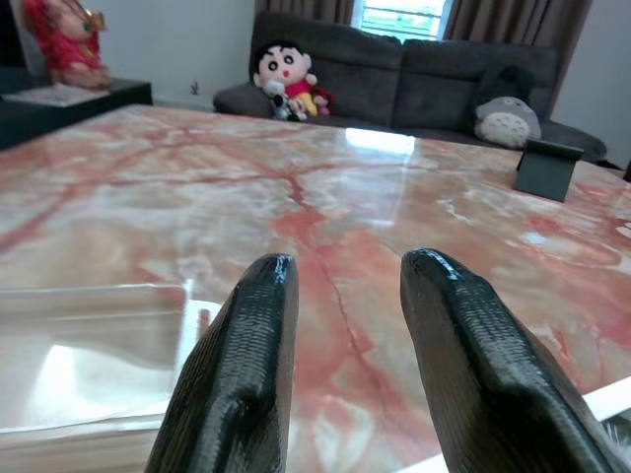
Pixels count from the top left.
| the spot at pixel x=388, y=200 depth value | 46 centimetres |
| the spot at pixel x=174, y=275 depth (from camera) | 29 centimetres |
| lens-to-spot at pixel x=104, y=299 distance | 26 centimetres |
| the spot at pixel x=510, y=212 depth from viewpoint | 48 centimetres |
| the spot at pixel x=21, y=150 depth from viewpoint | 49 centimetres |
| the spot at pixel x=373, y=352 distance from viewpoint | 24 centimetres |
| est. distance the spot at pixel x=21, y=150 to the spot at pixel x=104, y=299 | 35 centimetres |
| camera depth of the spot at pixel x=490, y=324 | 6 centimetres |
